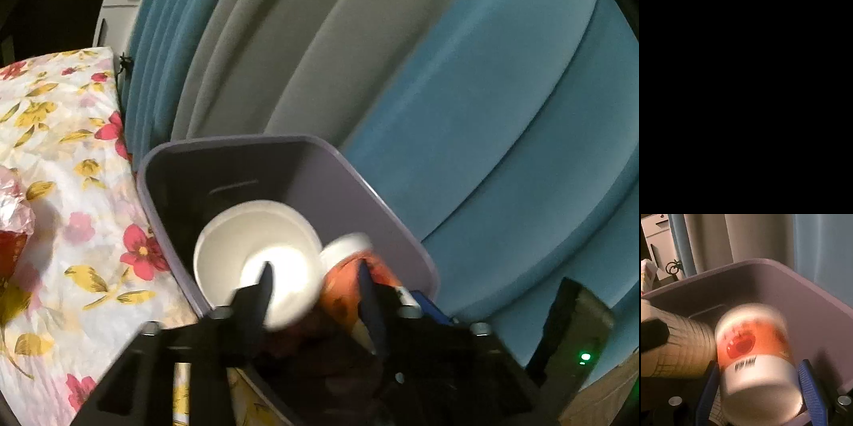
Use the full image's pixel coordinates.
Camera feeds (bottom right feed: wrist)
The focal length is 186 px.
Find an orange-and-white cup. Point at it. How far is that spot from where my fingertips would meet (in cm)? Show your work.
Where the fingertips would meet: pixel (760, 371), depth ~ 12.9 cm
Orange-and-white cup: pixel (757, 364), depth ~ 10.0 cm
Ahead = object depth - fingertip depth = 10.0 - 12.9 = -2.9 cm
Right of the fingertips ~ -0.2 cm
Down from the fingertips ~ -1.2 cm
Distance = sqrt(ahead**2 + right**2 + down**2) = sqrt((-2.9)**2 + (-0.2)**2 + (-1.2)**2) = 3.1 cm
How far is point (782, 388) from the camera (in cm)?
9.7
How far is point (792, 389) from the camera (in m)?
0.098
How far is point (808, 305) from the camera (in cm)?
22.3
